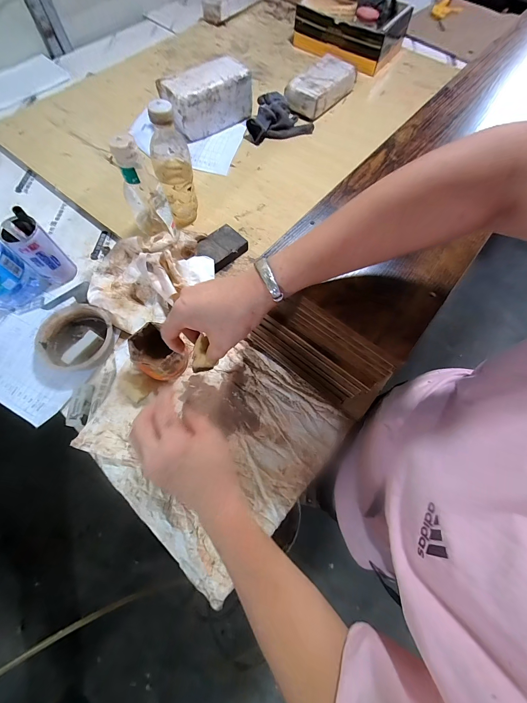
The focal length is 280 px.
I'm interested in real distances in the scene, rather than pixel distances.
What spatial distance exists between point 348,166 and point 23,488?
5.644ft

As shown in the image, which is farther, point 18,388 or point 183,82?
point 183,82

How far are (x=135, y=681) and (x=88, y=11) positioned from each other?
230.9 centimetres

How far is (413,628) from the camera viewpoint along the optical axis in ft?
0.69

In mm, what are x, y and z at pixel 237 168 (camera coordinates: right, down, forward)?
(-68, -469, 730)

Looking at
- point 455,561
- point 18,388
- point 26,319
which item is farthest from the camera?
point 26,319

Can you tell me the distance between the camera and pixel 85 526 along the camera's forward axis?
118.3 centimetres

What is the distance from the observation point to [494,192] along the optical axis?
0.21 metres

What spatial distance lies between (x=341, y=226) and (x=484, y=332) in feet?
6.06

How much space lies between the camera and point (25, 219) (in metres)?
0.48

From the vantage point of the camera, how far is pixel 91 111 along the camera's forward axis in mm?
810

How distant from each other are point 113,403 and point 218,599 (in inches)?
13.28

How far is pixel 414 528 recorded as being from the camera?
0.24 meters

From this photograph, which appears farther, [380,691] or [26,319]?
[26,319]

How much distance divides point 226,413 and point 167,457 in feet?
0.72

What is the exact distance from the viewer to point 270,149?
765 millimetres

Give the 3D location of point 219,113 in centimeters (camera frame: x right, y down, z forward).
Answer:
(-11.6, -62.8, 75.1)

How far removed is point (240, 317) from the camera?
0.903 feet

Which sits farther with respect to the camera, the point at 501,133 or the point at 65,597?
the point at 65,597

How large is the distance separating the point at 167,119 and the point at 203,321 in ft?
1.35

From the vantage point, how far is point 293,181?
71.6 centimetres

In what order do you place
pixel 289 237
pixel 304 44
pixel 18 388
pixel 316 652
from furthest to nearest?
pixel 304 44 → pixel 18 388 → pixel 289 237 → pixel 316 652

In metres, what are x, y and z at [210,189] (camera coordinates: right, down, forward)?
(-0.131, -0.396, 0.696)
